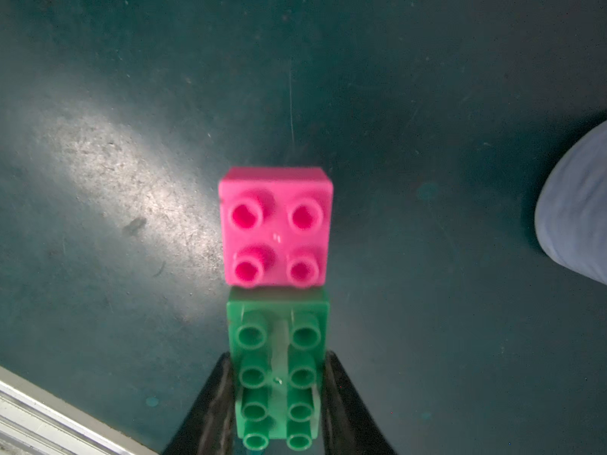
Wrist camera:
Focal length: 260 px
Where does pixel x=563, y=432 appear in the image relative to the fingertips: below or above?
Below.
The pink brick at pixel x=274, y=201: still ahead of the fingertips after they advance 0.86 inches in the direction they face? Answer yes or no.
No.
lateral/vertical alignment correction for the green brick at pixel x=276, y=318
0.1 inches right; 1.1 inches up.
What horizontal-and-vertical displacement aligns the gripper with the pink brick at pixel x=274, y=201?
0.0 inches right; 2.3 inches up.
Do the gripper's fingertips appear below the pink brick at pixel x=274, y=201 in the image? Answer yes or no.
Yes.
